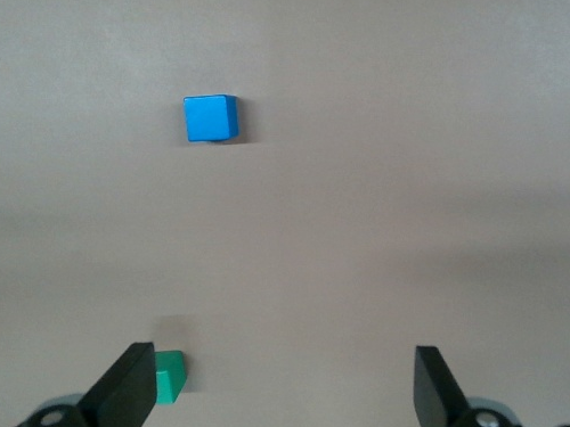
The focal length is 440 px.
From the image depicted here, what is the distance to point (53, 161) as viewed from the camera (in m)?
0.575

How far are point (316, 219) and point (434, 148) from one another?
6.69 inches

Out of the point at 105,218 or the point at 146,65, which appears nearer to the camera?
the point at 146,65

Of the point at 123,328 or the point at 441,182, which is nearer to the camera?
the point at 441,182

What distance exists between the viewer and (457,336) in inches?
22.73

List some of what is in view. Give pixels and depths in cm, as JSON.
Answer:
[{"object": "blue block", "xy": [211, 118], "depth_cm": 49.4}]

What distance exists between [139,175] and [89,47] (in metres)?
0.163

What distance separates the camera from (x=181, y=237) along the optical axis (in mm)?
582

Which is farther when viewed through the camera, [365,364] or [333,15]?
[365,364]

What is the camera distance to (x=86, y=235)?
0.595 meters

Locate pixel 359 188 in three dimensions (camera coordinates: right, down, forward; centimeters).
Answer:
(9.3, -3.1, 54.3)

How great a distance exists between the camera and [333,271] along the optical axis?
573 millimetres

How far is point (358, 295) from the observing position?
1.894 ft

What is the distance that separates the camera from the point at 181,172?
0.561 m

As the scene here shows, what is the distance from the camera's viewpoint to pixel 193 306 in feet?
1.986

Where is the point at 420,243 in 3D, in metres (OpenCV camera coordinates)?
(0.172, 0.038, 0.552)

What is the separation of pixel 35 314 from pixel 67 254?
104 millimetres

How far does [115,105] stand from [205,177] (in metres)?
0.139
